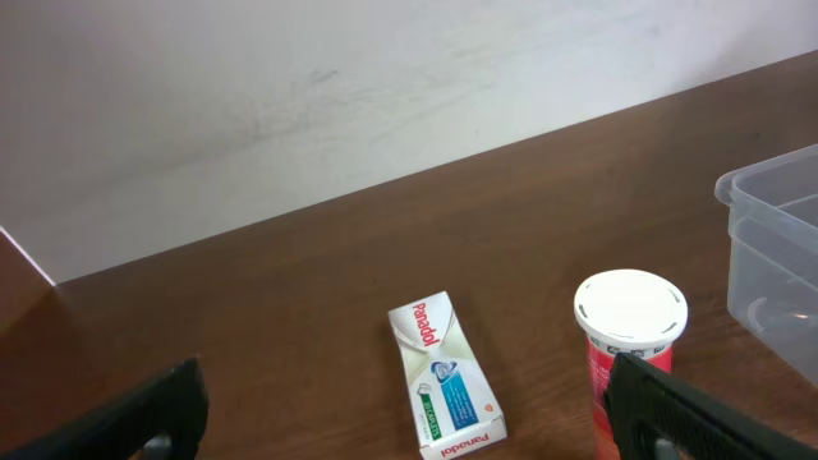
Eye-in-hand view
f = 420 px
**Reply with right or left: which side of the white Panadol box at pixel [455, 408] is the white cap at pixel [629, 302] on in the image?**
right

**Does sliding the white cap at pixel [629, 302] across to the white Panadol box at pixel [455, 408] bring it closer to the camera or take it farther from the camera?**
farther

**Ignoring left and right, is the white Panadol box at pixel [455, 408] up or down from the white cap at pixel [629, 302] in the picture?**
down

